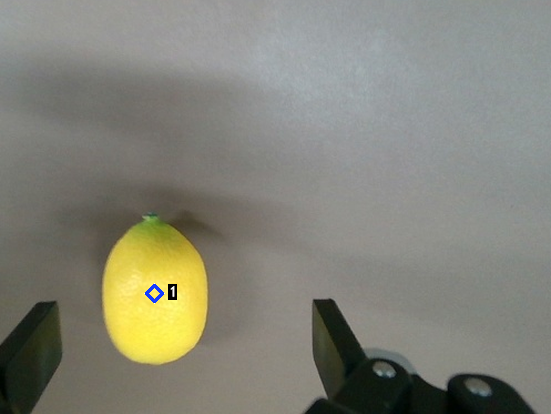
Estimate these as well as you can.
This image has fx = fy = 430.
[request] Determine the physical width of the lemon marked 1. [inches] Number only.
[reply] 2.2
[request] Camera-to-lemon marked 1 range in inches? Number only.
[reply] 8.0
